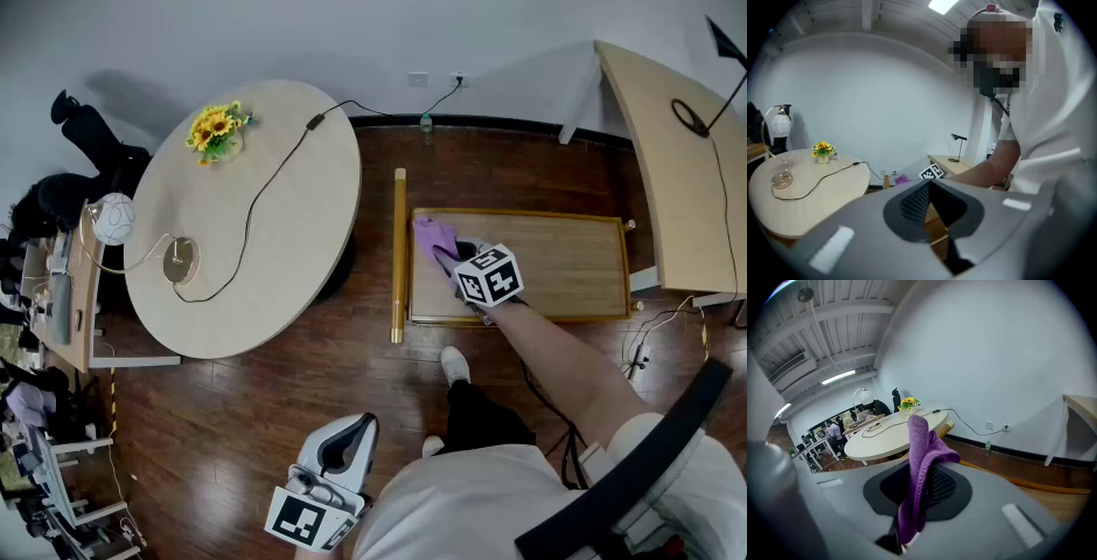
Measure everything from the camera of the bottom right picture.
Is it point [931, 377] or the cloth at [920, 460] that's farther from the camera?
A. point [931, 377]
B. the cloth at [920, 460]

A

Which would the camera see as farther away: point [876, 355] or point [906, 443]?
A. point [876, 355]
B. point [906, 443]

A

Of point [980, 357] and point [975, 445], which one is farther from the camera?
A. point [980, 357]
B. point [975, 445]

B

Camera-to-point [931, 417] range?
A. 0.54 m
B. 1.11 m

A

